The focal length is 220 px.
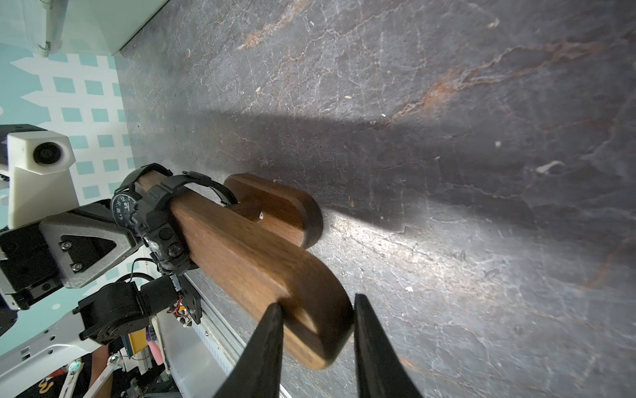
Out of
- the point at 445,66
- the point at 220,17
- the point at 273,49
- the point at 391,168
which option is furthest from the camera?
the point at 220,17

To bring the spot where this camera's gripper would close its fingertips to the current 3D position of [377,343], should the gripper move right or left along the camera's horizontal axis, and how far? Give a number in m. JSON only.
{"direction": "right", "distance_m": 0.018}

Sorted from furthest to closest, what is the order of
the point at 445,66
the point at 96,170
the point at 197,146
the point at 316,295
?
the point at 96,170 > the point at 197,146 > the point at 445,66 > the point at 316,295

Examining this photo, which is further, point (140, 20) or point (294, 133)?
point (140, 20)

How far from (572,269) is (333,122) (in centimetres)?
14.3

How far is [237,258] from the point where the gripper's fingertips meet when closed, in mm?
44

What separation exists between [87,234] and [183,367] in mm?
689

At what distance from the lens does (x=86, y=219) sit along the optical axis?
209mm

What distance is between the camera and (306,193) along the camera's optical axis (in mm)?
192

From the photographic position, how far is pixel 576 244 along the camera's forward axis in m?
0.096

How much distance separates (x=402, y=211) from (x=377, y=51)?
0.092 metres

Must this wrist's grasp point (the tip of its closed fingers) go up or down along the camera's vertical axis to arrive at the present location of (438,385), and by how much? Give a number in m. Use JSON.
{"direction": "down", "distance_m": 0.070}

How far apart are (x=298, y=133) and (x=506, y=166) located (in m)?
0.136

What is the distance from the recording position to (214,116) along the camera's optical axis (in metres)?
0.268

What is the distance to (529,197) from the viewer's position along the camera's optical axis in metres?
0.103

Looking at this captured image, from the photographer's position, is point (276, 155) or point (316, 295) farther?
point (276, 155)

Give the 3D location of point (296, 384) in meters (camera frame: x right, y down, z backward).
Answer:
(-0.020, 0.215, -0.268)

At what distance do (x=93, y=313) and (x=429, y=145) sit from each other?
55.0 cm

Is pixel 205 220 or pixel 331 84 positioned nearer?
pixel 205 220

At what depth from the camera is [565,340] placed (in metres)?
0.104

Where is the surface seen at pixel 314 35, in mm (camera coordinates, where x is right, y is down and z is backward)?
(2, -104, -158)

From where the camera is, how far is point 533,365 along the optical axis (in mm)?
114

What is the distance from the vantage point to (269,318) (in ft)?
0.257

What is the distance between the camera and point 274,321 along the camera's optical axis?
0.078 meters

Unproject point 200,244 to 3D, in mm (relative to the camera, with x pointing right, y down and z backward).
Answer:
(-70, 30, -139)

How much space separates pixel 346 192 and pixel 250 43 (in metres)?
0.154

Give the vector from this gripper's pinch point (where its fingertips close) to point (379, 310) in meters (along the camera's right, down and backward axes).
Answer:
(0.050, 0.033, -0.074)
